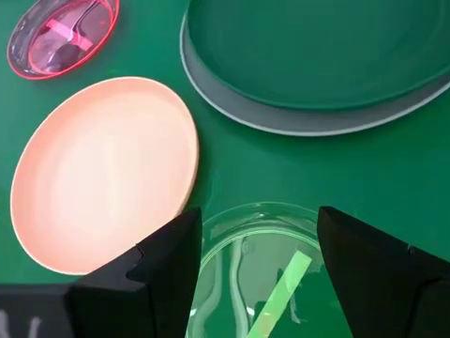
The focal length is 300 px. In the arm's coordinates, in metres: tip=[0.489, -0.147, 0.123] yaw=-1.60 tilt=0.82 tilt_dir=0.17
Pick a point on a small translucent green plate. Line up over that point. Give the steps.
Small translucent green plate: at (255, 272)
Spot straight below the gripper: (280, 270)
Error right in the image ≈ -0.017 m
Error up in the image ≈ 0.000 m
Image right, in the arm's axes = (cos(yaw), sin(yaw)) = (cos(-1.60), sin(-1.60)) = (-0.029, -1.000)
Image up, in the arm's axes = (-sin(yaw), cos(yaw)) = (1.000, -0.029)
Move = error right × image right + error up × image up = -0.017 × (-0.029, -1.000) + 0.000 × (1.000, -0.029) = (0.000, 0.017) m
New position = tip + move = (0.489, -0.147) + (0.000, 0.017) = (0.489, -0.130) m
Distance to move = √(0.000² + 0.017²) = 0.017 m
Lined up before the move (within 0.02 m)? 0.017 < 0.02, so yes
